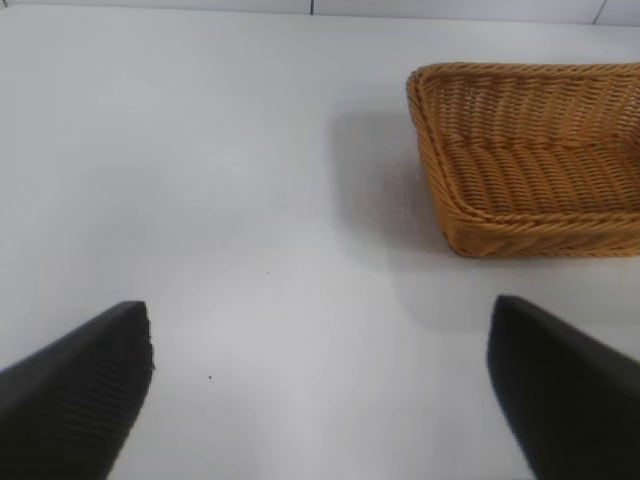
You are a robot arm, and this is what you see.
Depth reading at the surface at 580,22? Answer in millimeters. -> 708 millimetres
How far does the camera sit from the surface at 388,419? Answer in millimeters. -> 358 millimetres
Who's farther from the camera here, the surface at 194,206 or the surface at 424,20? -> the surface at 424,20
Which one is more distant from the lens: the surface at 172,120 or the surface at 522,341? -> the surface at 172,120
